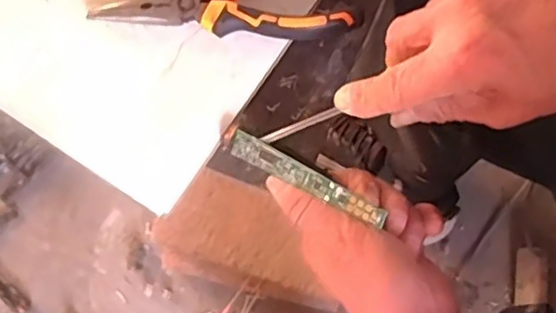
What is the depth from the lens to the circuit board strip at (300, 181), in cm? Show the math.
Edges: (226, 138), (386, 222)
Actual span parallel to the image plane ≈ 9.8 cm
Span in the image = sqrt((386 - 226)^2 + (222 - 138)^2) = 181 px
Focal length ≈ 630 px
Depth = focal length * actual span / span in the image = 630 * 9.8 / 181 = 34.1 cm
